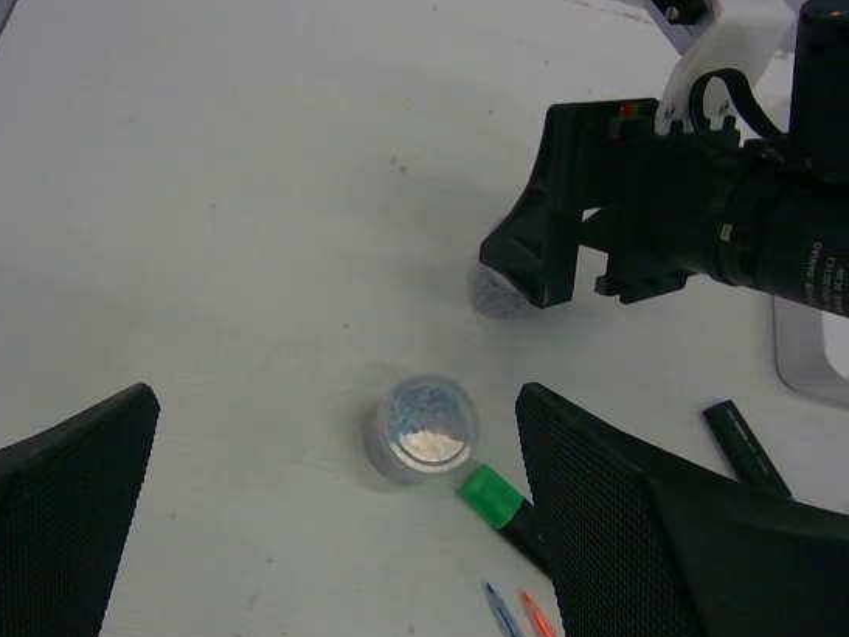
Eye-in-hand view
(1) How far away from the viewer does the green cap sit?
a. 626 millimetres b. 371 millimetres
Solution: b
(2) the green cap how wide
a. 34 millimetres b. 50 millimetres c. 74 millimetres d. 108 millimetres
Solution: a
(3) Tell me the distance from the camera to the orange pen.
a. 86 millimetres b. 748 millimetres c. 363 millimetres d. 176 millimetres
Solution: c
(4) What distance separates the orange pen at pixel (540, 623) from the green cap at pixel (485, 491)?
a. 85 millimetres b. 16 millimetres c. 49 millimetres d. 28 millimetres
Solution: a
